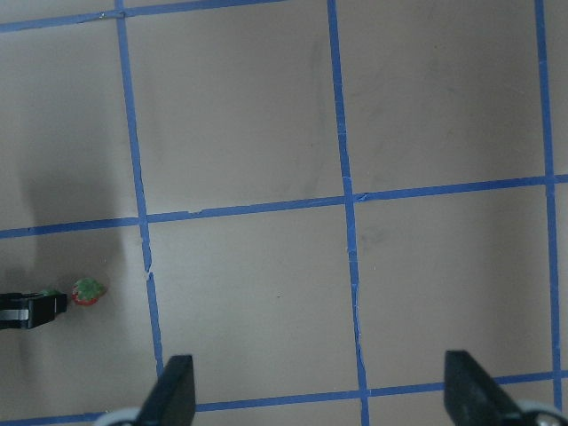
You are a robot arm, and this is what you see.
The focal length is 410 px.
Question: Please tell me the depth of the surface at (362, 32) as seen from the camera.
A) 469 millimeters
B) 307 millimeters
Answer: A)

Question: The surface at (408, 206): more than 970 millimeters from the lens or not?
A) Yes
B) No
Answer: B)

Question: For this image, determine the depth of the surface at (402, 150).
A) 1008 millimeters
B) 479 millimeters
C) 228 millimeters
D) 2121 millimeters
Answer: B)

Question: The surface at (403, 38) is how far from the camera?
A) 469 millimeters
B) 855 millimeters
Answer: A)

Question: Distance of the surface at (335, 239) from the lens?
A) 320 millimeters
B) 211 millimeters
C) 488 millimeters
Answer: C)

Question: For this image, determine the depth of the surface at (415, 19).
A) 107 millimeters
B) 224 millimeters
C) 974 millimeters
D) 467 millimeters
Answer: D)

